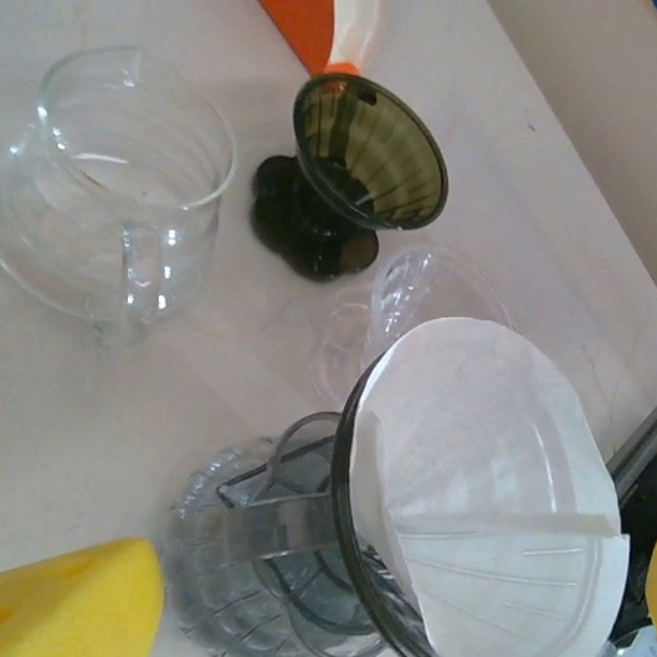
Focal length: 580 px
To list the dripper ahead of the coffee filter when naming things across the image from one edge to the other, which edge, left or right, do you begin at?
left
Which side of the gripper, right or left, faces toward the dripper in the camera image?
left
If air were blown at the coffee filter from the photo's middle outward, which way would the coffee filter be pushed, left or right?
right
